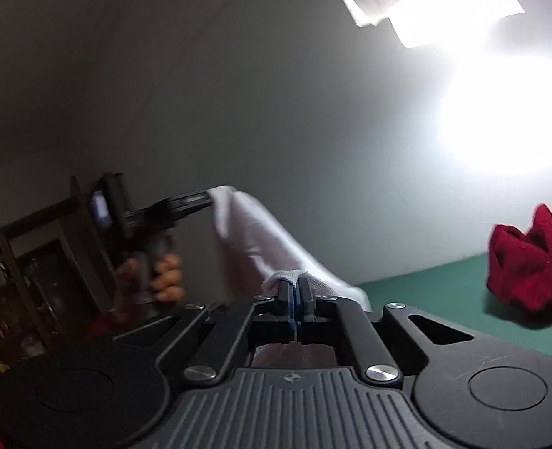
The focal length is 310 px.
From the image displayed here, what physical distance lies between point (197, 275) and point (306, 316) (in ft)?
4.944

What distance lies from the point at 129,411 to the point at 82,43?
6.115 ft

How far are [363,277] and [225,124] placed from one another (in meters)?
0.724

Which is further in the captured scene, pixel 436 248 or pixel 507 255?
pixel 436 248

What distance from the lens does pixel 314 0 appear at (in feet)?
2.225

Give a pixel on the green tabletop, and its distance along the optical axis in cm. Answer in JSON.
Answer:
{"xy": [457, 303], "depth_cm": 59.6}

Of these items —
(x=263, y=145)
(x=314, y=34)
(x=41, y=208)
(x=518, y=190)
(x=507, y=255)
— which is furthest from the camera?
(x=41, y=208)

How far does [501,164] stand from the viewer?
591 mm

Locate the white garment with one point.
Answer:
(257,236)

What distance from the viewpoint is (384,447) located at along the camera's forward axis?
36 mm

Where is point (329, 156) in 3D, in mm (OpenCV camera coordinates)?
(158, -202, 880)

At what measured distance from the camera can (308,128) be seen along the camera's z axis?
87.8 centimetres

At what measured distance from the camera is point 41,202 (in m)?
1.867

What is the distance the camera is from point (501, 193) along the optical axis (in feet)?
2.025

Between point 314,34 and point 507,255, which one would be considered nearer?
point 507,255

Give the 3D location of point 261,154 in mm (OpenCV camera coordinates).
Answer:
(-52, -239, 1016)

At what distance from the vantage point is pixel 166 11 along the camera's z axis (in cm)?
95.8

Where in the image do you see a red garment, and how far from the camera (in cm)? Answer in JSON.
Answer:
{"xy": [540, 269], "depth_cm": 38.5}

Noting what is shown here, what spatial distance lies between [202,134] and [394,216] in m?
0.774

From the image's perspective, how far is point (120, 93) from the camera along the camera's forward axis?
1.317m
